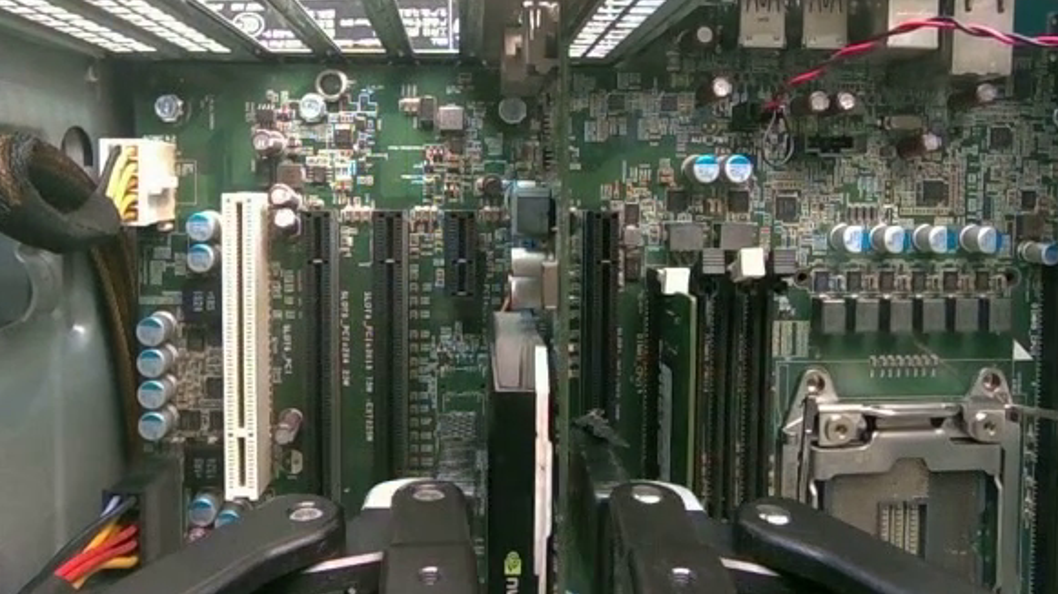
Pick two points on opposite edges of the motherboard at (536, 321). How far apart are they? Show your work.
True size ≈ 27.1 cm
Edge pixels: (140, 332), (1041, 308)
Size in pixels = √((1041 - 140)² + (332 - 308)²) = 901 px
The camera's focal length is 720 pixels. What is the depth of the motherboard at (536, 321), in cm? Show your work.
Depth = focal length × true size / size in pixels = 720 × 27.1 / 901 = 21.7 cm
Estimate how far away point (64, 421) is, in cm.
18.5
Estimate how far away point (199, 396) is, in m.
0.21
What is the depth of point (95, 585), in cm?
17.4
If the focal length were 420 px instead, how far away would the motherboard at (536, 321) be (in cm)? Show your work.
Depth = focal length × true size / size in pixels = 420 × 27.1 / 901 = 12.6 cm
